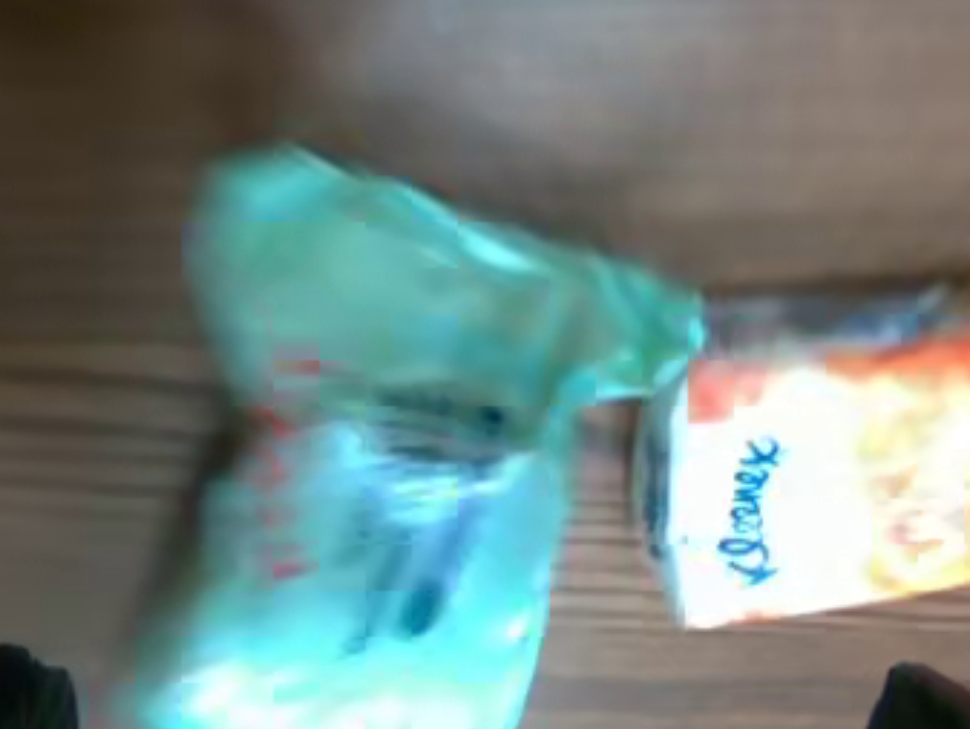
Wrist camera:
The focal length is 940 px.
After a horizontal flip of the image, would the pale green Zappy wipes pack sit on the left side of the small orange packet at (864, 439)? no
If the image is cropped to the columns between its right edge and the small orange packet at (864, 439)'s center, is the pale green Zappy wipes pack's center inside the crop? no
